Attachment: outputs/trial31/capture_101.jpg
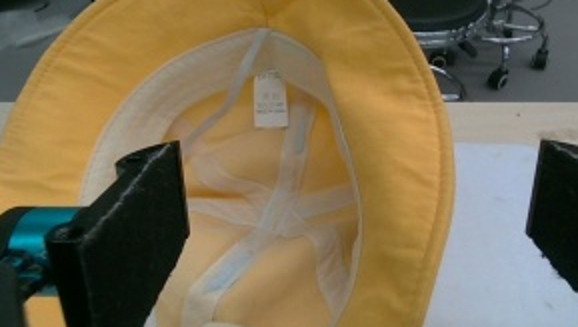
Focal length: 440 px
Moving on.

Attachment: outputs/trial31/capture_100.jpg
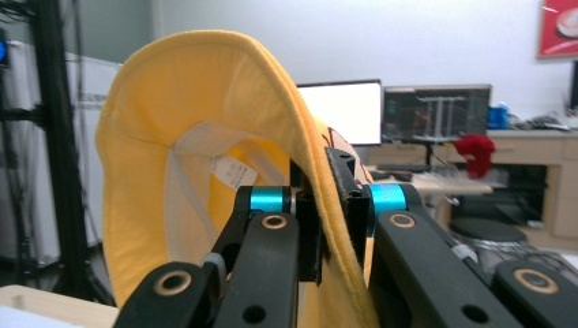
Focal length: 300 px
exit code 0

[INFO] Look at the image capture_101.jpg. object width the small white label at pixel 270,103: 0.020 m
